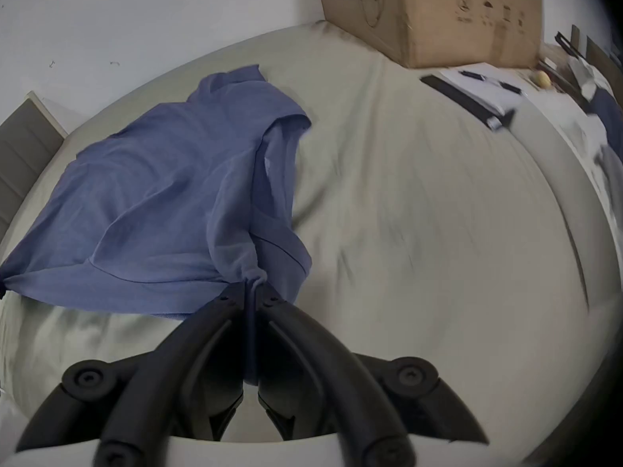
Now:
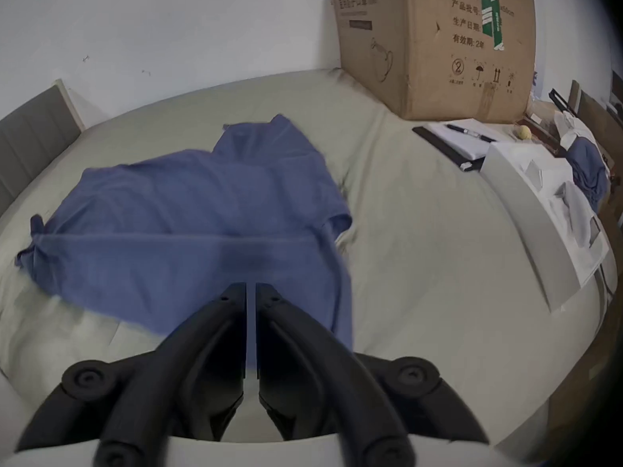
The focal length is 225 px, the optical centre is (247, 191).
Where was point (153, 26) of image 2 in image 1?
[113, 14]
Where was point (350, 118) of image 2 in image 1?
[343, 72]
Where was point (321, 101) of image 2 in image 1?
[306, 57]
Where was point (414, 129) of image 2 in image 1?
[422, 79]
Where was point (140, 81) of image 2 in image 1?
[112, 73]
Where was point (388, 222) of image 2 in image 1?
[408, 215]
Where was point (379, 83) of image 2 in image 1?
[372, 29]
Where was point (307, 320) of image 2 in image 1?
on the gripper
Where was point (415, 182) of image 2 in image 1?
[437, 150]
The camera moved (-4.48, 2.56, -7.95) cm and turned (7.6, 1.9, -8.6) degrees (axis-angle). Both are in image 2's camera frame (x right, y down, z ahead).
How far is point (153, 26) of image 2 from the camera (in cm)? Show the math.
Match in image 1: (113, 14)
Lens distortion: too large to triangulate
Depth ≈ 80.6 cm
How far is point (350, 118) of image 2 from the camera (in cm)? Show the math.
Match in image 1: (343, 72)
Lens distortion: too large to triangulate
Depth ≈ 46.6 cm
